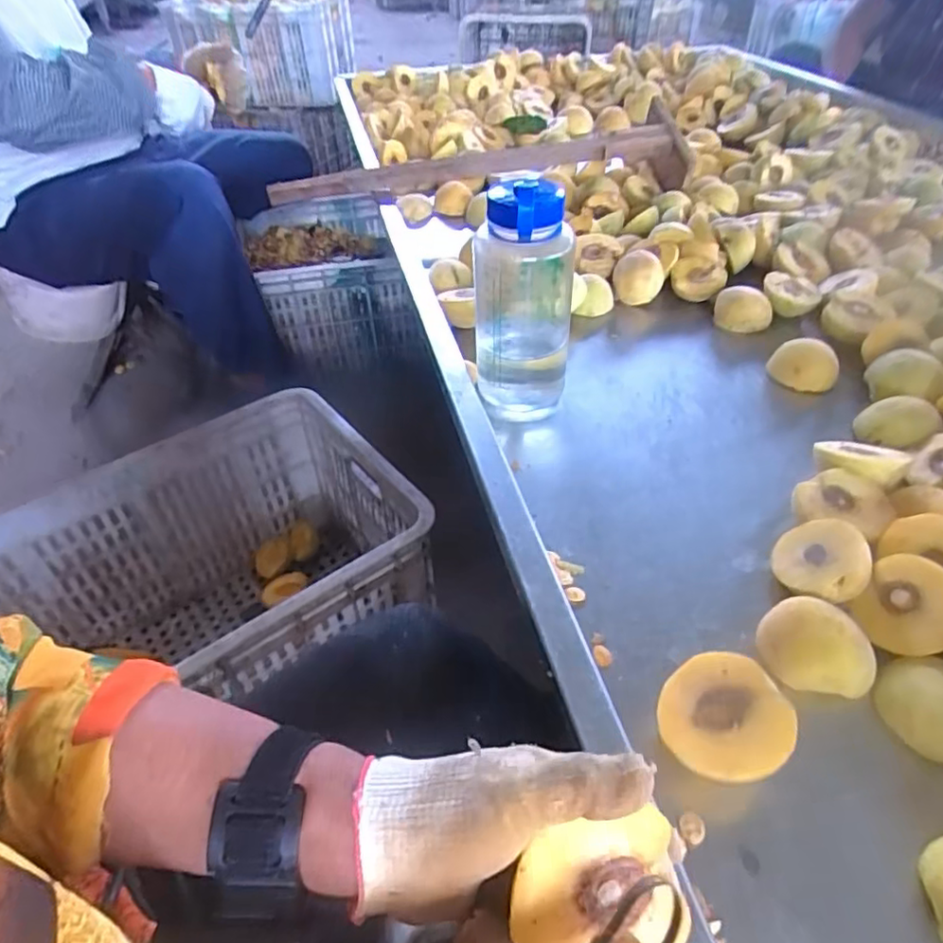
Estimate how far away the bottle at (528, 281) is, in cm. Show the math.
Endpoints: (522, 172), (522, 421)
True size ≈ 23.2 cm
Size in pixels = 421 - 172 = 249 px
Focal length ≈ 630 px
Depth = focal length * true size / size in pixels = 630 * 23.2 / 249 = 58.7 cm
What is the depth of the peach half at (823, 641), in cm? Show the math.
Endpoints: (755, 648), (873, 648)
True size ≈ 7.6 cm
Size in pixels = 873 - 755 = 118 px
Depth = focal length * true size / size in pixels = 630 * 7.6 / 118 = 40.6 cm
